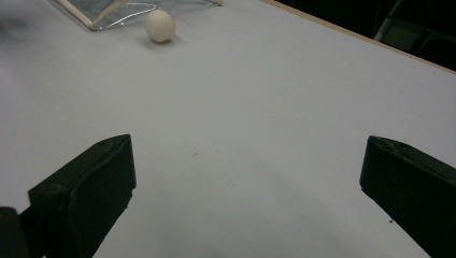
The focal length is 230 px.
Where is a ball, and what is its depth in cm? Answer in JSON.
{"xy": [160, 26], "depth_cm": 29.5}
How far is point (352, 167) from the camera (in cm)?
20.3
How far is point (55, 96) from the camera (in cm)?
22.4
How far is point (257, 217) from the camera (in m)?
0.161
